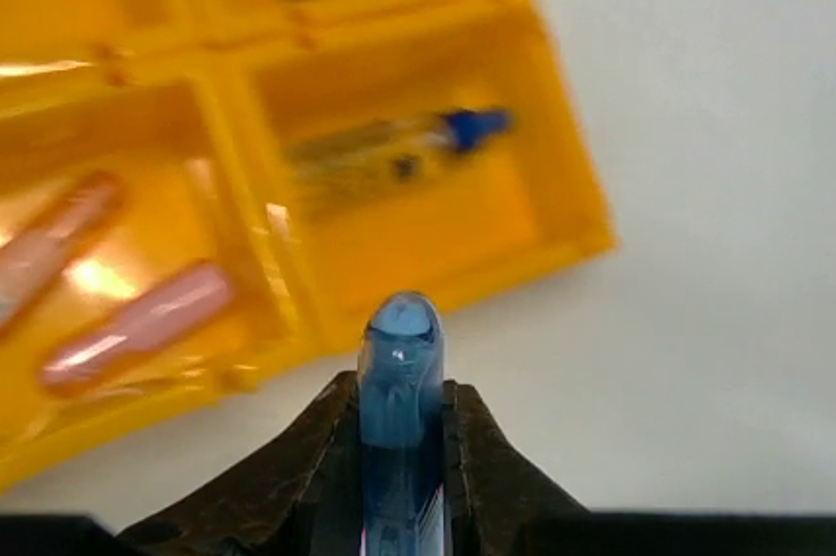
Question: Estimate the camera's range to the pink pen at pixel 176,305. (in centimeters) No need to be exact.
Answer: Close to 32 centimeters.

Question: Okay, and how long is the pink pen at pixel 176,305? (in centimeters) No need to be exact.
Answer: 8 centimeters or so.

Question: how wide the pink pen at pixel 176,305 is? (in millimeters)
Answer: My estimate is 21 millimeters.

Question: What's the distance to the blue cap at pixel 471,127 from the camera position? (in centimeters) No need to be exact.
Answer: About 37 centimeters.

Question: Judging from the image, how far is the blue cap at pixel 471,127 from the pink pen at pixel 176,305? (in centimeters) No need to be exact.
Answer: Somewhere around 16 centimeters.

